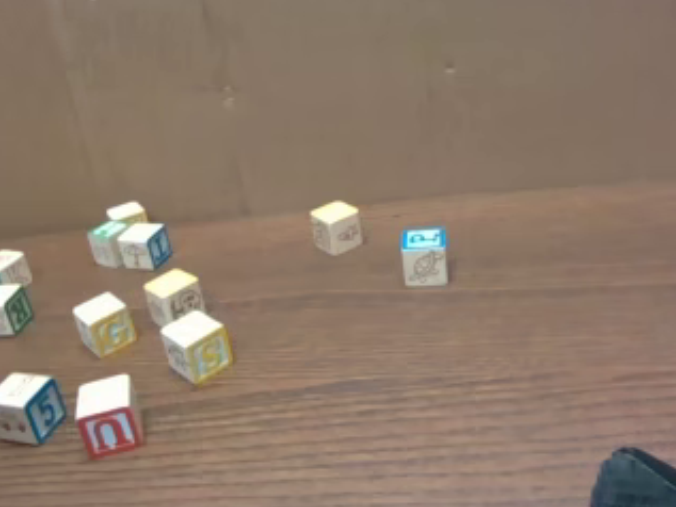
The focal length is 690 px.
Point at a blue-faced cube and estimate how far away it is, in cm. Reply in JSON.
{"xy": [425, 239], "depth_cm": 48.4}
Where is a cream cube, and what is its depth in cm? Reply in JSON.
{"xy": [197, 335], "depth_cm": 42.6}
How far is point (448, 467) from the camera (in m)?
0.333
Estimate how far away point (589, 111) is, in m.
0.565
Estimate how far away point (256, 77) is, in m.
0.604
